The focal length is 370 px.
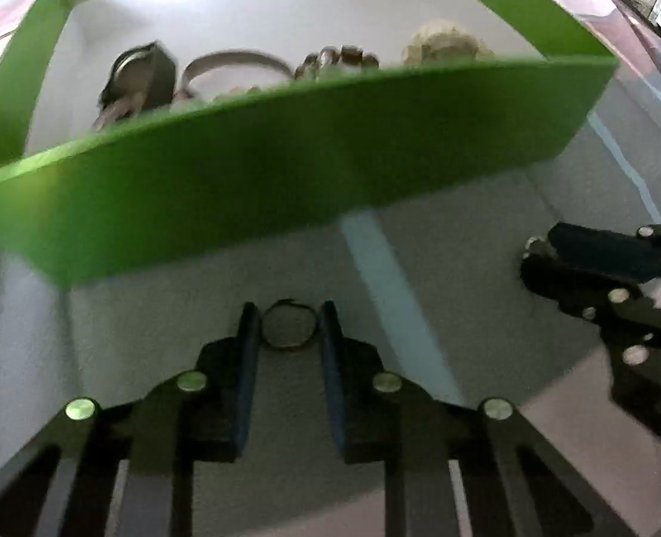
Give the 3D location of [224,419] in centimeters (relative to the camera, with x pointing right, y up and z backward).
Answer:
(-2.2, -3.4, -7.4)

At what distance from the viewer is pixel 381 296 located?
0.456ft

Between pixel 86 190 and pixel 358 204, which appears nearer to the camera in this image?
pixel 86 190

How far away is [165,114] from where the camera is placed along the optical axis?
7.3cm

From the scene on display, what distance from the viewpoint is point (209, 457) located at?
6.9 centimetres

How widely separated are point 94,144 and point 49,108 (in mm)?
115

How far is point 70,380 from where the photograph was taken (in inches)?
4.35

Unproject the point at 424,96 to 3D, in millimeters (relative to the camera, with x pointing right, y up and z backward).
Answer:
(28, 49, -97)

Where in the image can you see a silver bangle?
(236, 58)

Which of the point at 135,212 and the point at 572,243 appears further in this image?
the point at 572,243

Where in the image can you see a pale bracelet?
(444, 42)

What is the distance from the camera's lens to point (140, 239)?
0.366 ft

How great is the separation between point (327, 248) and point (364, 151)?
4.5cm

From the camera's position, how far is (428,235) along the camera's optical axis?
0.15 metres

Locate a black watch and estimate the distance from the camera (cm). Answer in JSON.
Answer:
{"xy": [141, 75], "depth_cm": 14.2}

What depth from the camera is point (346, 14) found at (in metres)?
0.22

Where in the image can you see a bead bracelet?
(336, 58)

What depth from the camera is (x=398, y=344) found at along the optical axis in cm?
13.2

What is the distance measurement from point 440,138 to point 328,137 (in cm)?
4.7

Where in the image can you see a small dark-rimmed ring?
(288, 348)

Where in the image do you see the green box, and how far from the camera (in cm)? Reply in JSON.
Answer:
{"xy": [286, 175], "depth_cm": 10.9}

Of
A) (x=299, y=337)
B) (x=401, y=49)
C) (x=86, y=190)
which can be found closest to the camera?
(x=86, y=190)

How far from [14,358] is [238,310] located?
10.2cm
